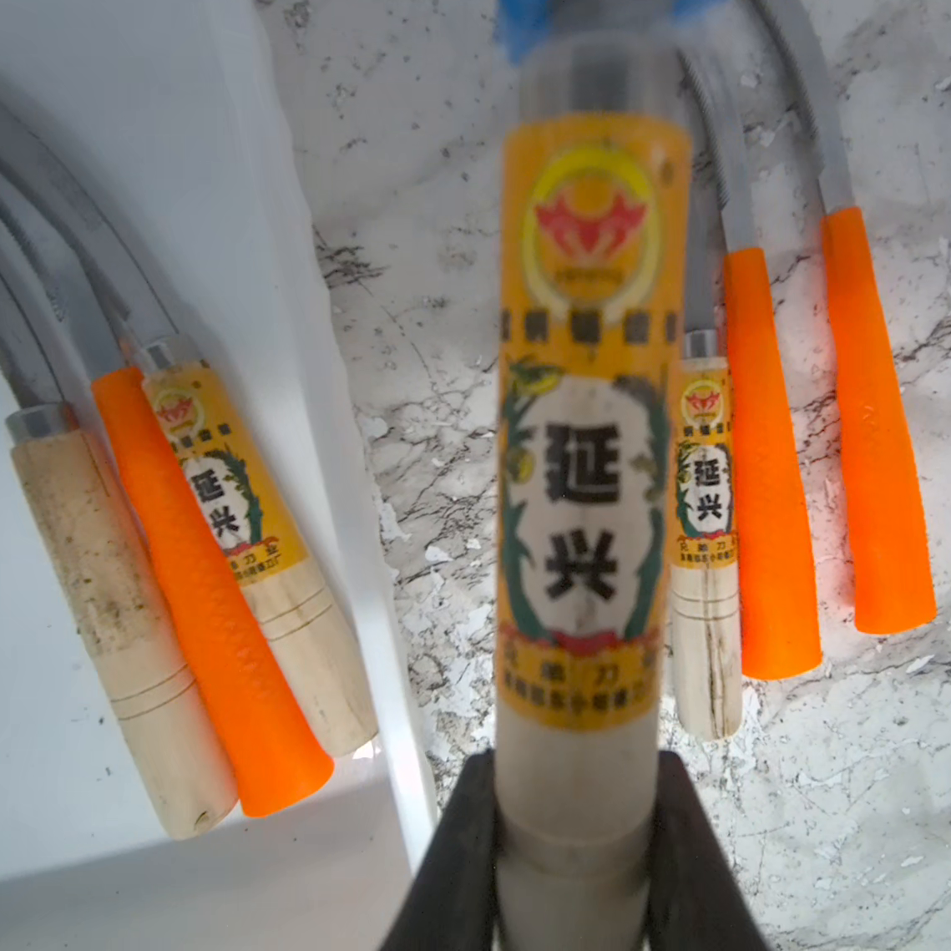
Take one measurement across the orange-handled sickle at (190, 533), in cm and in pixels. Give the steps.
Actual span ≈ 14.3 cm
Opposite edges: (127, 368), (294, 802)
Span in pixels = sqrt((294 - 127)^2 + (802 - 368)^2) = 465 px
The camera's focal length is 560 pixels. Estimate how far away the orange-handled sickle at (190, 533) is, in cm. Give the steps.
Depth = focal length * actual span / span in pixels = 560 * 14.3 / 465 = 17.2 cm
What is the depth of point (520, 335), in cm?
6.1
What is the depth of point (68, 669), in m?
0.192
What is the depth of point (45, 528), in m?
0.167
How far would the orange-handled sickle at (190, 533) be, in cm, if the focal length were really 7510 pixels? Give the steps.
Depth = focal length * actual span / span in pixels = 7510 * 14.3 / 465 = 231.0 cm
